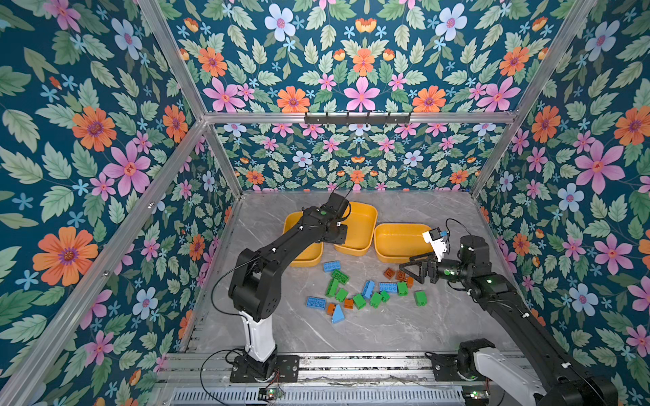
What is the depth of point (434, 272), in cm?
66.4
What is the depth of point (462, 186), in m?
1.247
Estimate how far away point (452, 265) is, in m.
0.667
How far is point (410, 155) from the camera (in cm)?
110.5
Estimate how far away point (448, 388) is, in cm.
71.1
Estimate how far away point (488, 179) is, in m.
1.156
